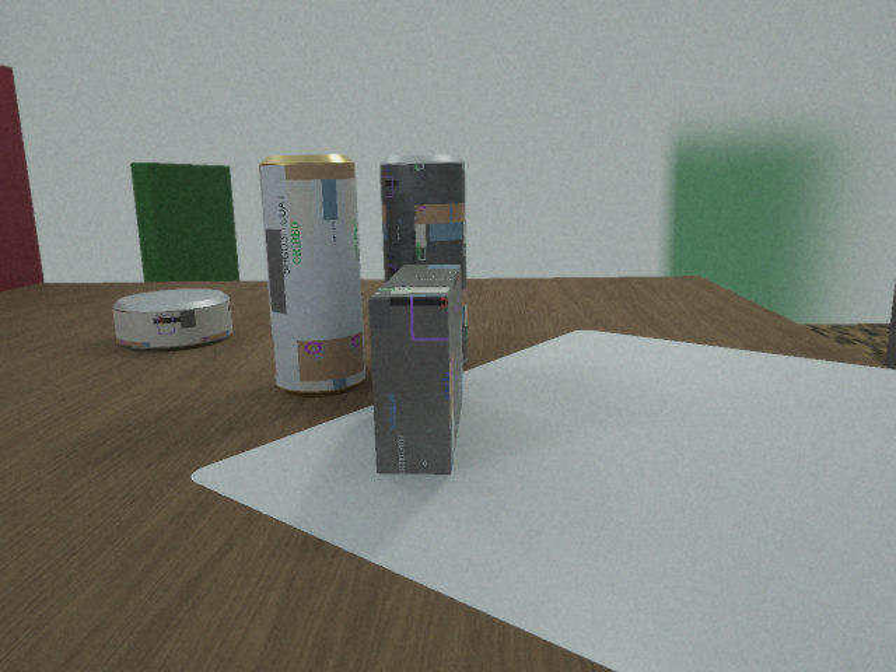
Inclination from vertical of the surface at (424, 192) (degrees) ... 0
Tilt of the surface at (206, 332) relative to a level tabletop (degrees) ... 90
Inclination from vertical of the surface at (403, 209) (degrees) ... 0
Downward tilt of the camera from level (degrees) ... 13
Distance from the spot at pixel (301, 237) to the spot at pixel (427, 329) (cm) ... 13.1
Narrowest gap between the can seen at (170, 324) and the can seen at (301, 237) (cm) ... 12.3
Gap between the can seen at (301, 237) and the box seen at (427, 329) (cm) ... 3.3
